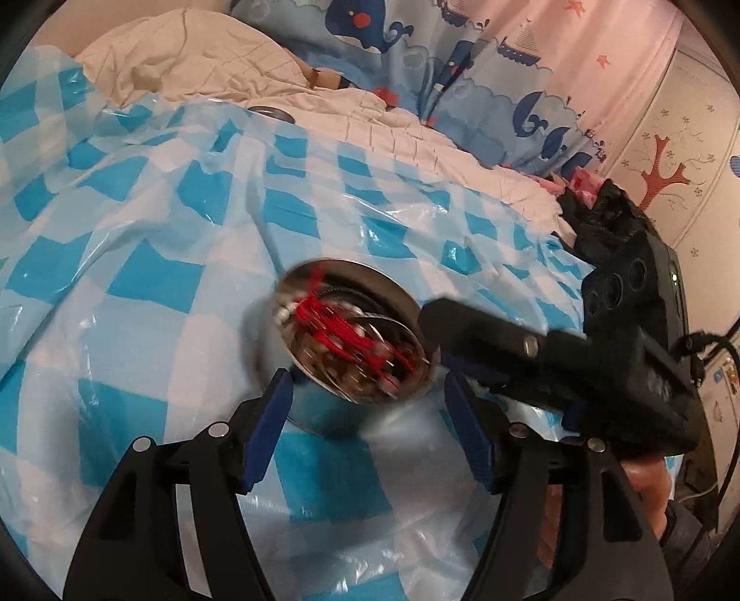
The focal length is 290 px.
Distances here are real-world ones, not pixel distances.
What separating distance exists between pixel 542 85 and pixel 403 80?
478 millimetres

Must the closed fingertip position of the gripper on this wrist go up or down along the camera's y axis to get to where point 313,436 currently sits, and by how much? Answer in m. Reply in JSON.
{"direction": "down", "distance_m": 0.035}

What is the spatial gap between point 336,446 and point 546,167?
1.447 m

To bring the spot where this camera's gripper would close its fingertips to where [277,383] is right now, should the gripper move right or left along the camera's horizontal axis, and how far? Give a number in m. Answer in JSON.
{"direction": "left", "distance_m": 0.035}

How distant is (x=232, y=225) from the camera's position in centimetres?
21.5

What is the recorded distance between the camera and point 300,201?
262 millimetres

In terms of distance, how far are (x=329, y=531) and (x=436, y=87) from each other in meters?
1.065

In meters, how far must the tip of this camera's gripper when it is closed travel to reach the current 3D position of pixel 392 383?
0.019

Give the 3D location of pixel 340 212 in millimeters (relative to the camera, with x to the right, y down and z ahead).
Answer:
(-28, -92, 285)

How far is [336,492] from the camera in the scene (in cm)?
11.7

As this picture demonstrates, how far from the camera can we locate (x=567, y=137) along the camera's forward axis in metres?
0.911

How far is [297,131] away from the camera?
408 mm

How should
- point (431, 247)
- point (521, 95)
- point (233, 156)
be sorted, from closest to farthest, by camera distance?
point (233, 156) < point (431, 247) < point (521, 95)

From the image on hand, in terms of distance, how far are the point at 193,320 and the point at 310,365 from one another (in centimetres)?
6.9

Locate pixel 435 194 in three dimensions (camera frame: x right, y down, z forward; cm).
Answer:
(10.0, -15.8, 39.1)

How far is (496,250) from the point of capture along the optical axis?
16.46 inches

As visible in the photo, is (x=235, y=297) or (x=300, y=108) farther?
(x=300, y=108)

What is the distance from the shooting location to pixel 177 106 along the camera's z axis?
287 millimetres

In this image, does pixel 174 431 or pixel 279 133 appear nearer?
pixel 174 431

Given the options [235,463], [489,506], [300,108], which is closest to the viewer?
[235,463]

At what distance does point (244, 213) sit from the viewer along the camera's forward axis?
222 mm

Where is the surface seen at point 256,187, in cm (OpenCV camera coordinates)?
(-10.1, -10.5, 23.2)

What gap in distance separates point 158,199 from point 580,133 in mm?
1557

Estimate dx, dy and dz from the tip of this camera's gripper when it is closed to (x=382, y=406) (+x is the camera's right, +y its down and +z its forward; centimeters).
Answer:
(0.7, 1.2, -1.0)

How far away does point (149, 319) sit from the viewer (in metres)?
0.118

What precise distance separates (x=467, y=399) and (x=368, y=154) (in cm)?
50.2

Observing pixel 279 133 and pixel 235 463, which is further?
pixel 279 133
